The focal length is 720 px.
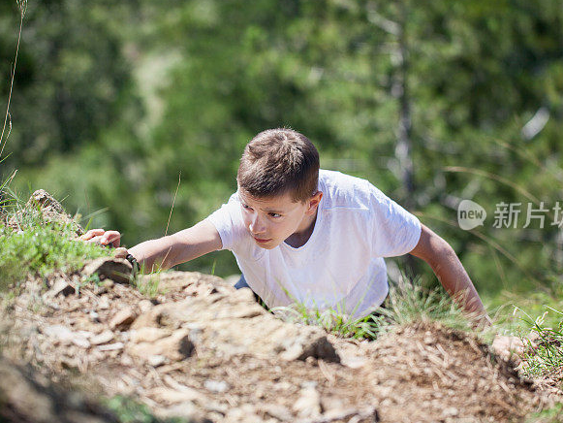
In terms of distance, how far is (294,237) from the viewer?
3626mm

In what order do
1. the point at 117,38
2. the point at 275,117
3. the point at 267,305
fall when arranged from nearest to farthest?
the point at 267,305, the point at 275,117, the point at 117,38

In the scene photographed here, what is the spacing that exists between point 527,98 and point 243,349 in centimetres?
1105

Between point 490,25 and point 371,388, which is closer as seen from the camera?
point 371,388

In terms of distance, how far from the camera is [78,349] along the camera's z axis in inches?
94.2

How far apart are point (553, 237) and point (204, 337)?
404 inches

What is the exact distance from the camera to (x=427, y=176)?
1221cm

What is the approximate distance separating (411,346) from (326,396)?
474mm

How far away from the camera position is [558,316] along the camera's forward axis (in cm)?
373

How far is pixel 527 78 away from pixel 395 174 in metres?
2.78

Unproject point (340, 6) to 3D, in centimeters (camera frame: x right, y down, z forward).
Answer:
(97, -337, 1183)

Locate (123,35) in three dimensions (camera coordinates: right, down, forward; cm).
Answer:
(-411, -457, 1871)

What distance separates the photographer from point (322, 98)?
1235 centimetres

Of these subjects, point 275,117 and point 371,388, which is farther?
point 275,117

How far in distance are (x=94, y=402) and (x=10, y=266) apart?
2.95ft

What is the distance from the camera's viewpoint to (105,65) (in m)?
15.3

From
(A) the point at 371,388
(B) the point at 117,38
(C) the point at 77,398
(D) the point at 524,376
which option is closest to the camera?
(C) the point at 77,398

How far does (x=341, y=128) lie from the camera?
39.9 feet

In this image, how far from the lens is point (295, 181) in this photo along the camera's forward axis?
3.24 metres

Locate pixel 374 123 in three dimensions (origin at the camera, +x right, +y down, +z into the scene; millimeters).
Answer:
(1542, -1453, 11898)

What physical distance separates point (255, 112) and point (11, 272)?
11.5 meters

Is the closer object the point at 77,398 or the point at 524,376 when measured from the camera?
the point at 77,398

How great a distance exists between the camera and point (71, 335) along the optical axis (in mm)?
2455
